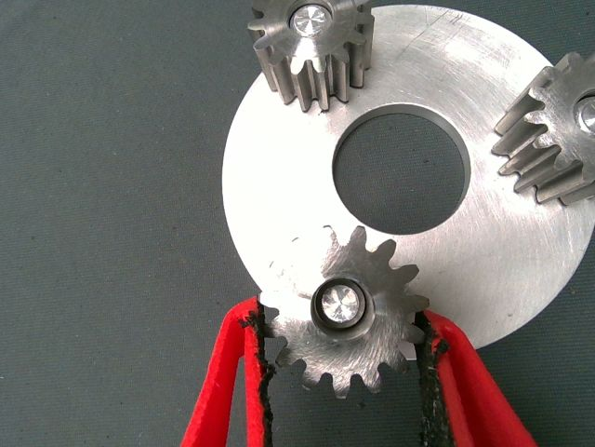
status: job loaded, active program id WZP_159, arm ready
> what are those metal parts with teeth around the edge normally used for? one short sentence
they're gears, used to pass rotation and torque between parts of a machine.
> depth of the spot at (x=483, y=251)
4.9 inches.
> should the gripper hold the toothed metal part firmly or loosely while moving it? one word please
firmly
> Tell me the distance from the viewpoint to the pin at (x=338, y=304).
Around 3.3 inches.
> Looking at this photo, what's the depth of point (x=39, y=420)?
I'd say 5.4 inches.
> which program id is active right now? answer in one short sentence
the active program id is WZP_159.
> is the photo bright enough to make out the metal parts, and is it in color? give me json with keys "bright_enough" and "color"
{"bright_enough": true, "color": true}
